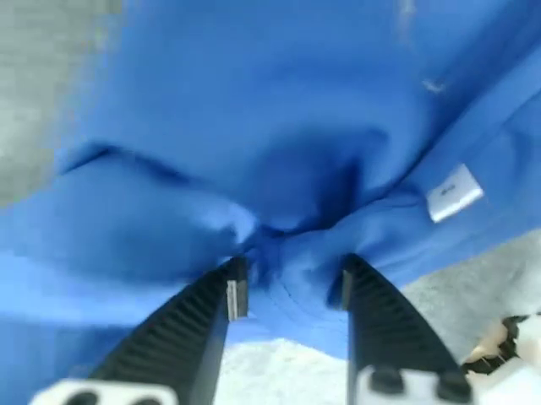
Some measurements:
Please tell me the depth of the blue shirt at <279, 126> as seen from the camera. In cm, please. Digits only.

11.7

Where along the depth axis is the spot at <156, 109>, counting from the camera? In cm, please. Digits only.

10.9

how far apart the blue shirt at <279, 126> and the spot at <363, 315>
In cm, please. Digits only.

6.0

